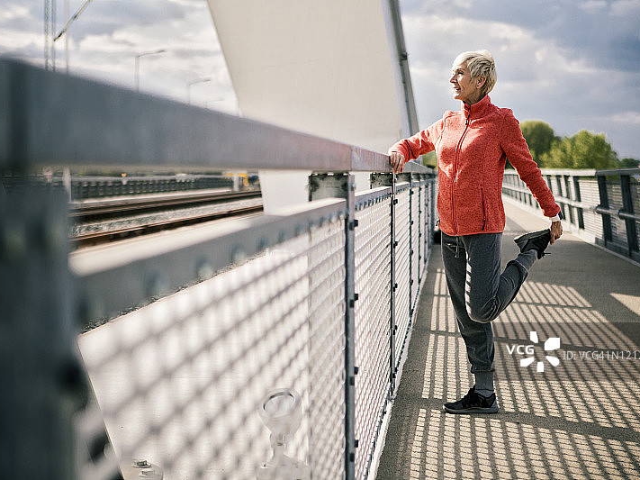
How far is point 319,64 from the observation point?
1443 centimetres

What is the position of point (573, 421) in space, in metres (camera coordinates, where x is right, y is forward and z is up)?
(1.37, 3.31, -0.98)

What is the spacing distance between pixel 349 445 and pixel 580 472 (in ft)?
4.60

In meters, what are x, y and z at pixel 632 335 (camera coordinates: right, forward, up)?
(2.54, 4.97, -0.78)

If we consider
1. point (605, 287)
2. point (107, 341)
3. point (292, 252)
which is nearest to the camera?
point (107, 341)

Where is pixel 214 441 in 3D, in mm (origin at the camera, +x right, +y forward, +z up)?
(-141, 831, -270)

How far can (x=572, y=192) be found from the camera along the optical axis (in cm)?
1419

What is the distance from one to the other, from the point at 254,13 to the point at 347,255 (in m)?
13.0

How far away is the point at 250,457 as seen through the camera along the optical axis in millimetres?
1000

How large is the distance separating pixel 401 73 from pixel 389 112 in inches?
97.6

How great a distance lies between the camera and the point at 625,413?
11.2 feet

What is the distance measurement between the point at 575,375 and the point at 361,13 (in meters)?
10.1

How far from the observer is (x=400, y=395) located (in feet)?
12.2

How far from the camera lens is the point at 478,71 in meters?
3.18

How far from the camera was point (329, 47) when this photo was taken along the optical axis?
1395cm

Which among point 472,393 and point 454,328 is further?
point 454,328

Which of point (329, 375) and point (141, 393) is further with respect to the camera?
point (329, 375)

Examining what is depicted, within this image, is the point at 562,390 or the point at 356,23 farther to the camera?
the point at 356,23

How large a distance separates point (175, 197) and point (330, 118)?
23.6m

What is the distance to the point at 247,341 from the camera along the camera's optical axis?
94 cm

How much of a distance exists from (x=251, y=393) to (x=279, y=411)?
194 mm

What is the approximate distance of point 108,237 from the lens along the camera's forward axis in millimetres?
14561

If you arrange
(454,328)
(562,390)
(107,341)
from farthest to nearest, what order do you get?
(454,328)
(562,390)
(107,341)
